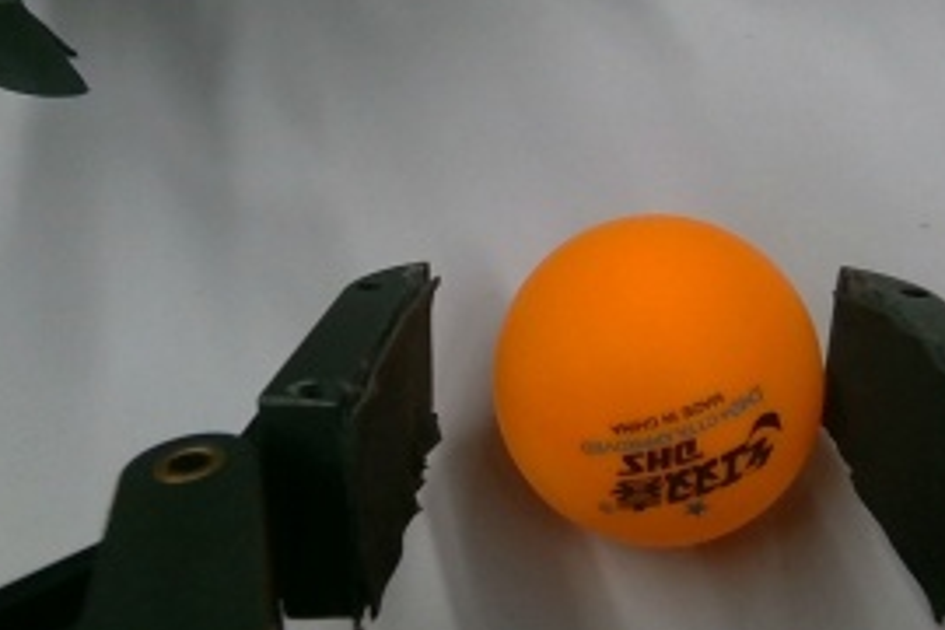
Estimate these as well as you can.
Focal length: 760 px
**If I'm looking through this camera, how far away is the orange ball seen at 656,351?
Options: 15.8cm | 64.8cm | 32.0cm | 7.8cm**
7.8cm

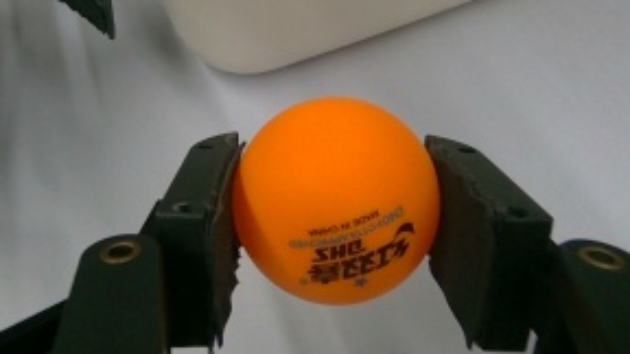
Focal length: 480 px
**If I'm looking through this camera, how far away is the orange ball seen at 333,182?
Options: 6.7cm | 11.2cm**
6.7cm

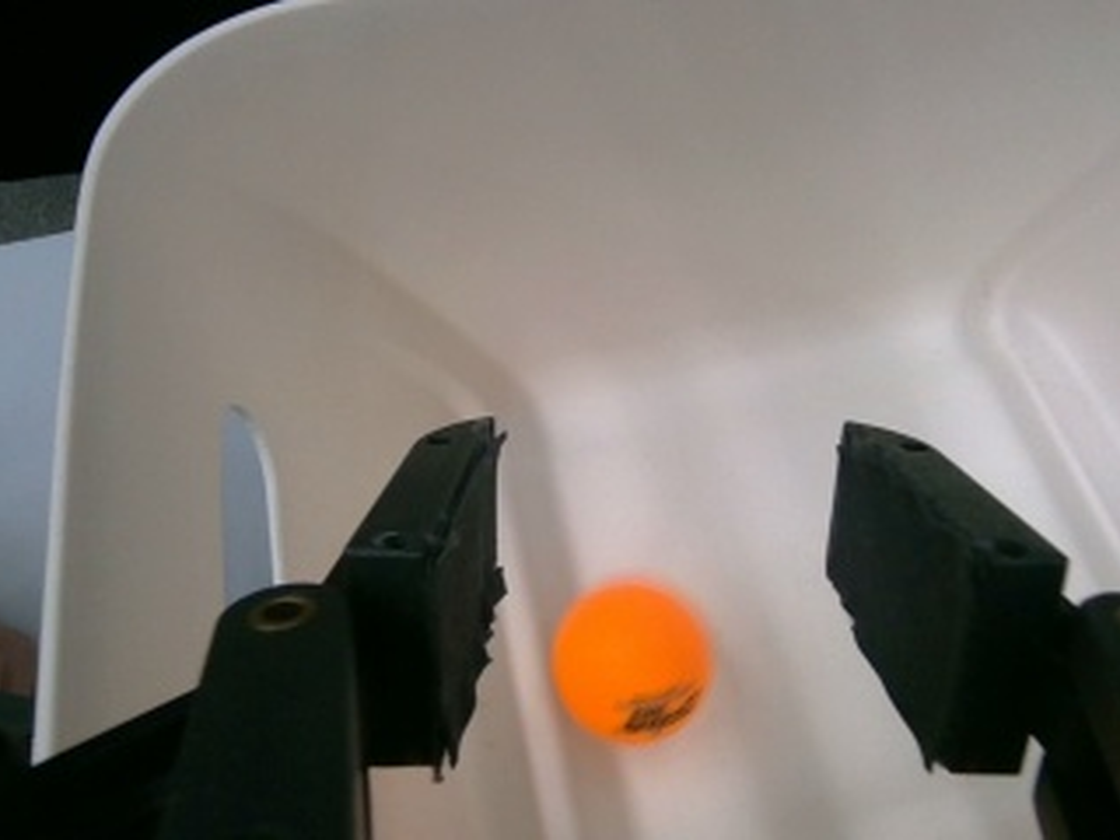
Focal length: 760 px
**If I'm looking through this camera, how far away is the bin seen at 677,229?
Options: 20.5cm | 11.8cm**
20.5cm

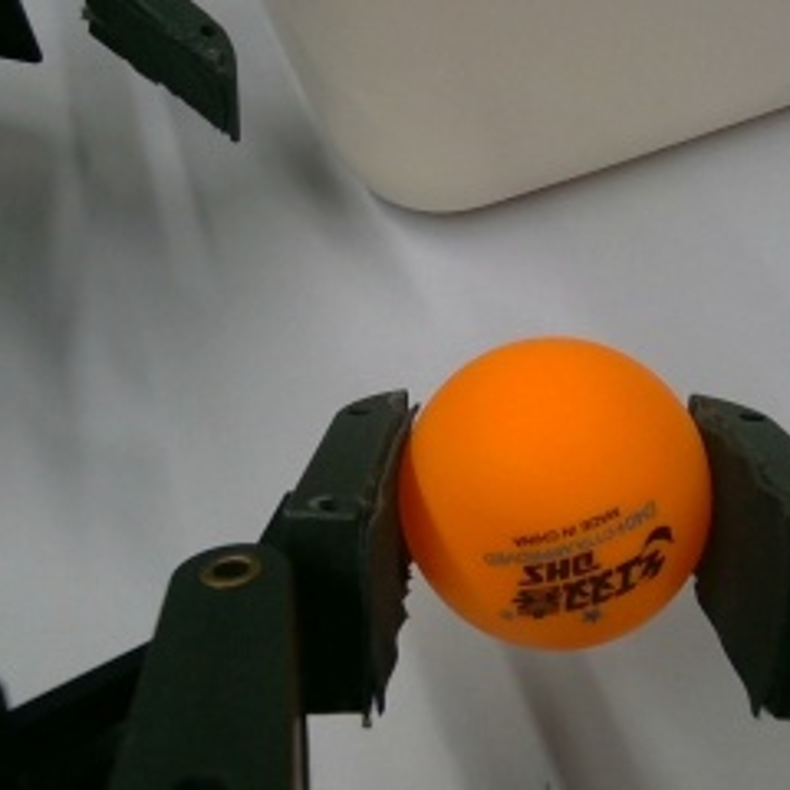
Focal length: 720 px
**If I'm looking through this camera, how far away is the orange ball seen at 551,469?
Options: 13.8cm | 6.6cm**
6.6cm

